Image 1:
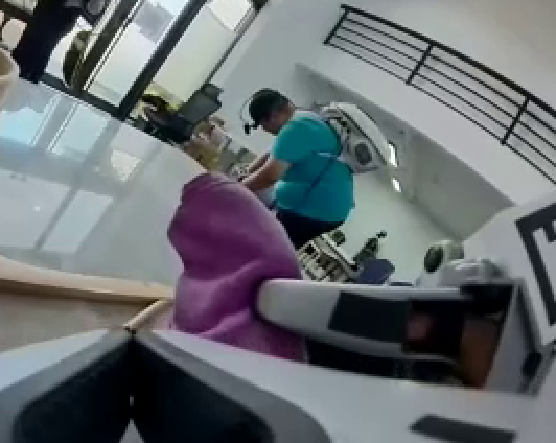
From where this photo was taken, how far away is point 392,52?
Somewhere near 4.69 m.
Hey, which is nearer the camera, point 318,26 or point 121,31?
Looks like point 121,31.
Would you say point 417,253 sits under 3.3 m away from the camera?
No
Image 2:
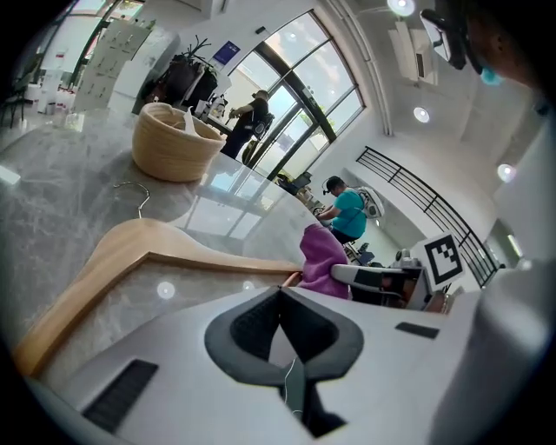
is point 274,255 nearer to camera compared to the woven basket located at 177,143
No
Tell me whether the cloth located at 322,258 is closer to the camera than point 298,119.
Yes
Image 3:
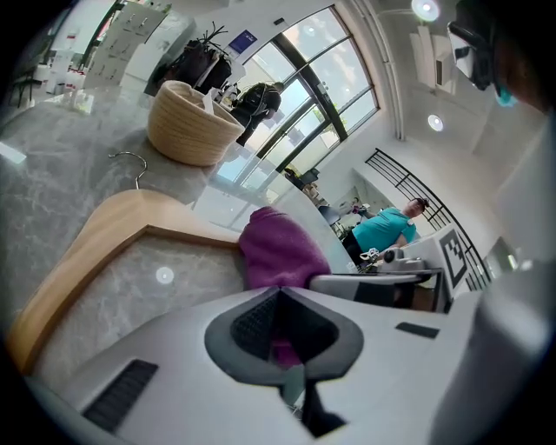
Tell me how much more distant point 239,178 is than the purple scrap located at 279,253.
Looks like 0.16 m.
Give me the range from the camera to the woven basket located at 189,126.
That's 0.13 m.
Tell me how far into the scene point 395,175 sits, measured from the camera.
Depth: 3.44 m.
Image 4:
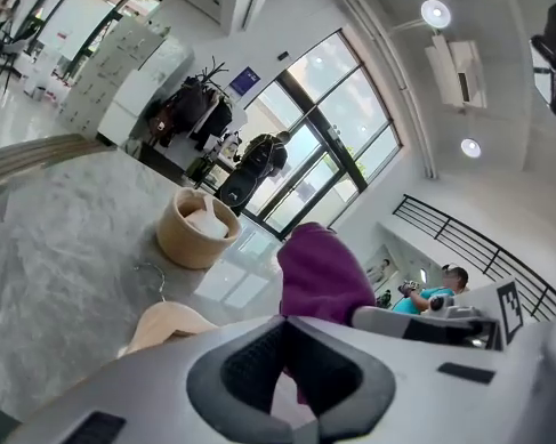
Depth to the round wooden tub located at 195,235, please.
Looks like 0.27 m.
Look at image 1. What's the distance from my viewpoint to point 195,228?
0.20 m from the camera.
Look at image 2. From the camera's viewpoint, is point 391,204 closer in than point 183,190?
No
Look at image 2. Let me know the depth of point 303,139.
It's roughly 3.44 m from the lens.
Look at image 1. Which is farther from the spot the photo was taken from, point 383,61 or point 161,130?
Point 383,61.
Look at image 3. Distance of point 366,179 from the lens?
Estimated at 4.07 m.
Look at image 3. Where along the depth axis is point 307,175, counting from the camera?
Its depth is about 3.44 m.
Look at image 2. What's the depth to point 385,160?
Point 385,160 sits about 3.68 m away.
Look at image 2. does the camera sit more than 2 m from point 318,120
Yes
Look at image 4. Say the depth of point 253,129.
About 3.08 m from the camera.
